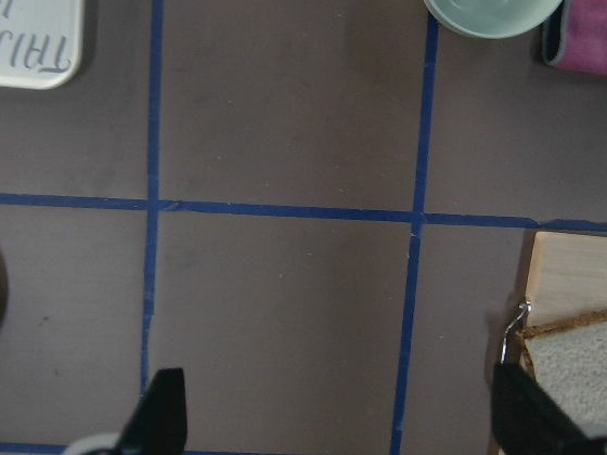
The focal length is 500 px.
Measured against the claw, the bread @ (583, 358) lies right.
Depth-wise, along the approach, the bread @ (583, 358) lies in front of the fingers by 27.3 centimetres.
